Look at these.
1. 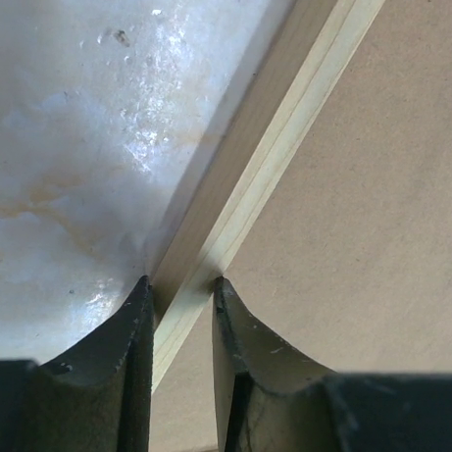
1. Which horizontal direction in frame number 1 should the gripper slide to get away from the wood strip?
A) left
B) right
A) left
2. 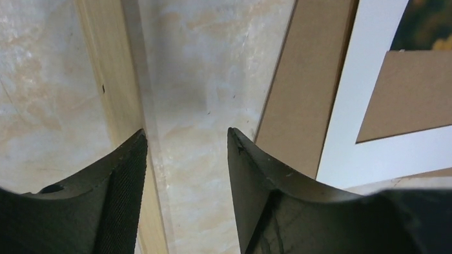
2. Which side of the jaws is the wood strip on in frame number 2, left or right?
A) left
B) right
B) right
